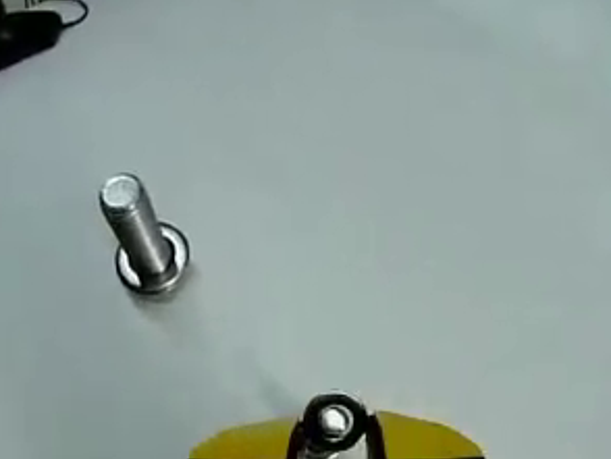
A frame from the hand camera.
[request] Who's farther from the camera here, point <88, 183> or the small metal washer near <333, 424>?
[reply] point <88, 183>
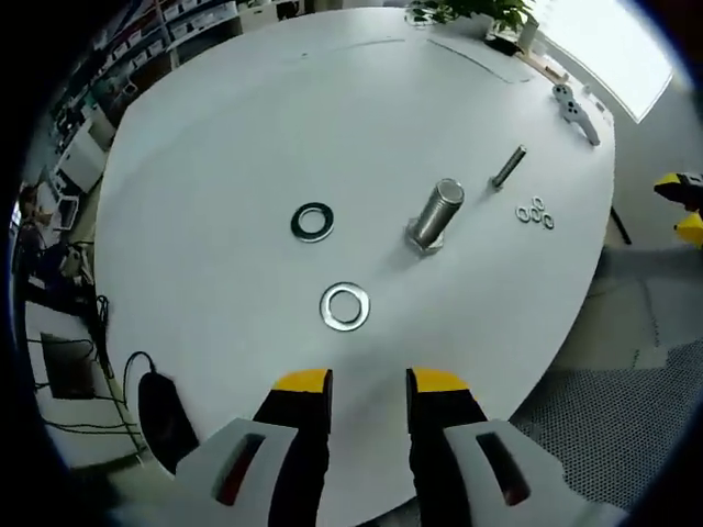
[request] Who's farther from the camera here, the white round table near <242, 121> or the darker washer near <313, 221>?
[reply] white round table
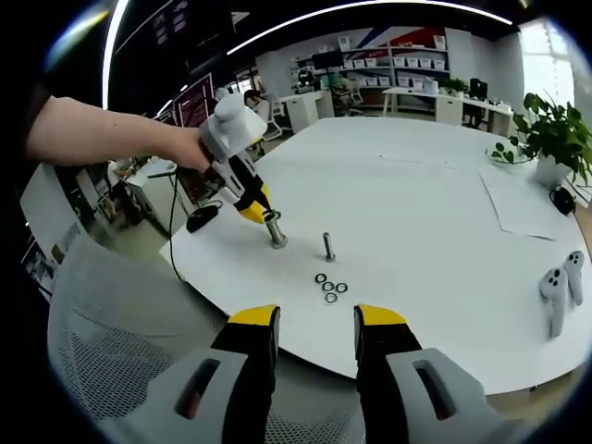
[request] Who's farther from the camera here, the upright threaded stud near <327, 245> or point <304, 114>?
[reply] point <304, 114>
